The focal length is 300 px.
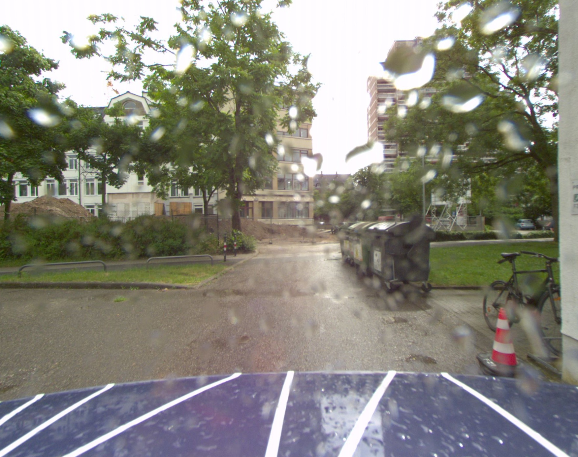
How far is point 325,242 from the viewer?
2500cm

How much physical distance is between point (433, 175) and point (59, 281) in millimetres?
18123

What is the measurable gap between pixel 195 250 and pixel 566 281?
13134 millimetres

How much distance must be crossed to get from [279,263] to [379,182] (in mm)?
46190

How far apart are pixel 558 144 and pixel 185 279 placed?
7949 mm

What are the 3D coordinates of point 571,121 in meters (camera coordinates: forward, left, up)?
(2.35, -2.25, 0.85)

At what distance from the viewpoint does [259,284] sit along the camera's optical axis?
7.86m

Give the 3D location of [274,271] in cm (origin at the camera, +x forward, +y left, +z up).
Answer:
(1002, 47, -142)

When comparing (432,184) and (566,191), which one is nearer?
(566,191)

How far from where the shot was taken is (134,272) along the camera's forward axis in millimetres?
9219

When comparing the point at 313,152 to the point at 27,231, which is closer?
the point at 27,231

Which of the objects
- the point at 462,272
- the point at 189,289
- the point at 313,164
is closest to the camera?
the point at 189,289

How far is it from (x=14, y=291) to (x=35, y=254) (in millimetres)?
5878

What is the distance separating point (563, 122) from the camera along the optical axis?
2.41 metres

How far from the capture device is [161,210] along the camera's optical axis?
150ft

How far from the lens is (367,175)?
54071mm

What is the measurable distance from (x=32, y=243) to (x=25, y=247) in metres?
0.46

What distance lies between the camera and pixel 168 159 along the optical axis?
14318 mm

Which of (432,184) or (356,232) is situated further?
(432,184)

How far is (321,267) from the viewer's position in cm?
1074

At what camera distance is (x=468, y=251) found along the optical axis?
13095 millimetres

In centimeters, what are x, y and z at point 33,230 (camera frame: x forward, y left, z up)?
(1215, 1029, -8)

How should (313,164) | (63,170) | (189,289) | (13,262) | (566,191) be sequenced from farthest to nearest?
(313,164), (63,170), (13,262), (189,289), (566,191)
